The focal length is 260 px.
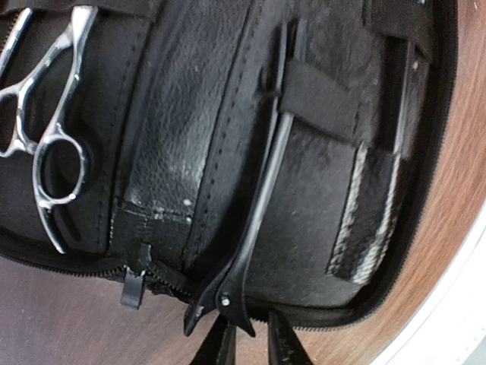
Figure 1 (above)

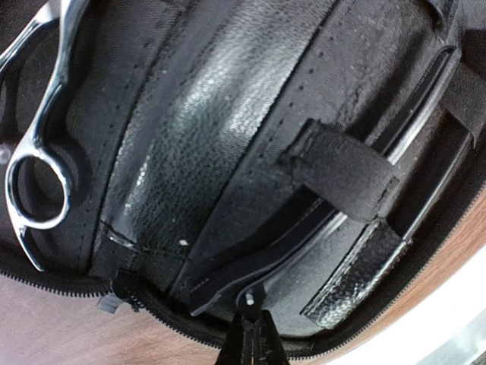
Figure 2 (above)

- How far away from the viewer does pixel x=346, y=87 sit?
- 0.066 m
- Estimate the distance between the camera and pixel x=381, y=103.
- 0.069 m
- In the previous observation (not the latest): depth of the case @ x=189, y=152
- 0.081 m
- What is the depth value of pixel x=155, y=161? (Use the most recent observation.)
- 0.067 m
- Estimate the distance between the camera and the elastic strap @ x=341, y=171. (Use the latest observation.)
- 0.065 m
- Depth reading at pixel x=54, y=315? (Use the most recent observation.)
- 0.095 m
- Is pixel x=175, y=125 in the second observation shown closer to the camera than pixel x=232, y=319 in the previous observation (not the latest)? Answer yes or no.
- yes
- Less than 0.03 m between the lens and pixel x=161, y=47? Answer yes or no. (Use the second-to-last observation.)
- no
